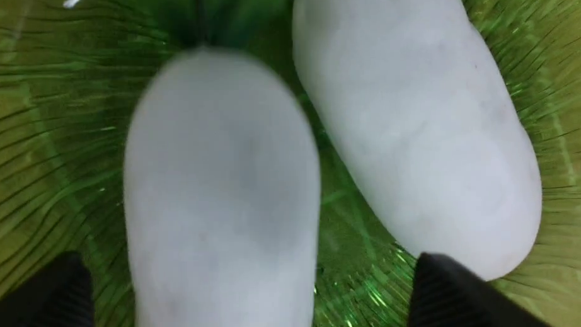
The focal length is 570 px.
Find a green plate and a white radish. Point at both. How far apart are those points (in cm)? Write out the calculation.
Green plate: pixel (38, 67), depth ~ 16.7 cm
White radish: pixel (399, 75), depth ~ 16.2 cm
Difference across the image ~ 10.4 cm
Depth difference = 16.7 - 16.2 = 0.5 cm
Total distance = sqrt(difference across the image**2 + depth difference**2) = sqrt(10.4**2 + 0.5**2) = 10.4 cm
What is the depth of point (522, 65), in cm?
22.2
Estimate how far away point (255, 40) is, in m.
0.199
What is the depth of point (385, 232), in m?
0.218
